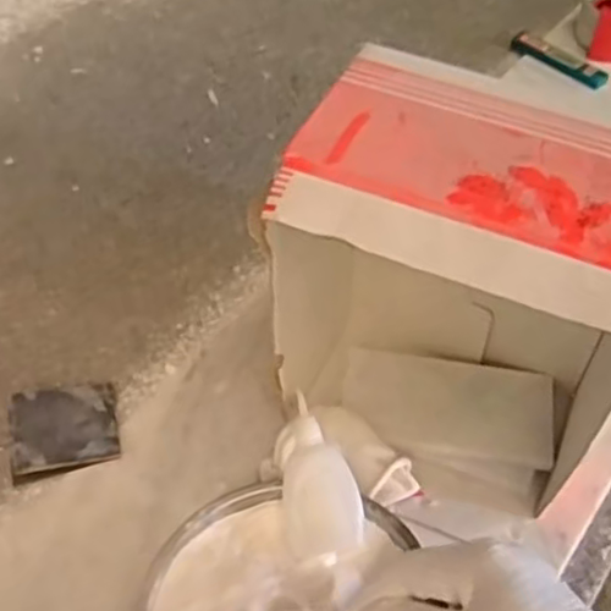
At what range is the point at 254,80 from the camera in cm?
88.0

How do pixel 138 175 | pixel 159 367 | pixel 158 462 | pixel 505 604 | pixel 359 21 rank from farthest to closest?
pixel 359 21 → pixel 138 175 → pixel 159 367 → pixel 158 462 → pixel 505 604

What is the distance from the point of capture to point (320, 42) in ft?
3.05

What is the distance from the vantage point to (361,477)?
0.51 m

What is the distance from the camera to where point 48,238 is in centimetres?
71.9

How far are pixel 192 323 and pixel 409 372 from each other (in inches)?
7.25

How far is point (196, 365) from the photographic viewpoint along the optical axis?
0.62 m

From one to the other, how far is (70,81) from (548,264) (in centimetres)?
66.5

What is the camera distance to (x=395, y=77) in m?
0.44

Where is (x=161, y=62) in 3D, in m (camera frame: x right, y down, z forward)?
(-0.152, -0.261, 0.896)

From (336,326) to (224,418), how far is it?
0.11m

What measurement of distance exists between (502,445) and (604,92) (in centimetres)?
49.1

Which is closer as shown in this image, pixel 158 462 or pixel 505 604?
pixel 505 604

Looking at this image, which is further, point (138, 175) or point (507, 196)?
point (138, 175)

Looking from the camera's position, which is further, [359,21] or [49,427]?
[359,21]

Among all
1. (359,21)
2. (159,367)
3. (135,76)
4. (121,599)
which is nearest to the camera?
(121,599)

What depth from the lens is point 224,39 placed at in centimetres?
93.2

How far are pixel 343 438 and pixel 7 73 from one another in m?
0.59

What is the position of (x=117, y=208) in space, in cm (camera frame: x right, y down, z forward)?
(-16.6, -8.6, 74.5)

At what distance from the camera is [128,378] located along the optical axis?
24.31 inches

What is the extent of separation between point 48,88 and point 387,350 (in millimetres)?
478

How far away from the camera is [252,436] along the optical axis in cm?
57.3

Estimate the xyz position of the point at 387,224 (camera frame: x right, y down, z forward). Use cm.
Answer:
(3.8, -3.7, 36.6)
